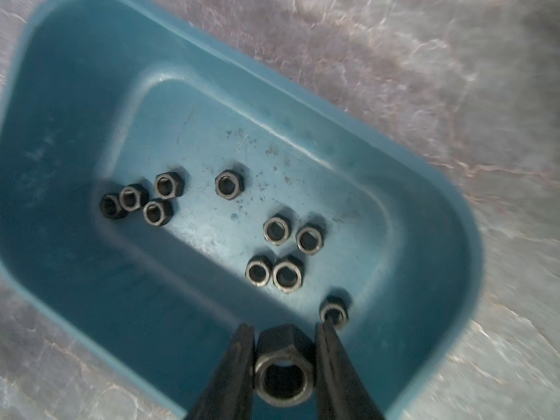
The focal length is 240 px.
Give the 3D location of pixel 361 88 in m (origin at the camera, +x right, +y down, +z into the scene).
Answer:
(0.052, -0.073, 0.150)

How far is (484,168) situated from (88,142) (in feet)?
0.874

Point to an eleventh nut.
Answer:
[284, 378]

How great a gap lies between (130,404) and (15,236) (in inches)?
6.71

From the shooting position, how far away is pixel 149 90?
0.172m

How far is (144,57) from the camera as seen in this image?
16.2cm

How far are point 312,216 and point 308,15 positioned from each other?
0.122m

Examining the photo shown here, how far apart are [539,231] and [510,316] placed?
5.4 centimetres

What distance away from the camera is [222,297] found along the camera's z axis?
0.183 metres

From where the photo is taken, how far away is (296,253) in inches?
6.64

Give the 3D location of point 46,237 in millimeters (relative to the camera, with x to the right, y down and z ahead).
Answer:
(-154, 17, 155)

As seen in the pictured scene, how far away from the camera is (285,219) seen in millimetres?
162

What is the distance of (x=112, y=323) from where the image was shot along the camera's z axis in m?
0.149

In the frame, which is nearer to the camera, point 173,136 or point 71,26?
point 71,26

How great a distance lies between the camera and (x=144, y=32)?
132 millimetres

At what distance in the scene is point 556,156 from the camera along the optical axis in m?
0.139

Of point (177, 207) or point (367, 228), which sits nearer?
point (367, 228)

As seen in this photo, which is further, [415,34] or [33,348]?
[33,348]
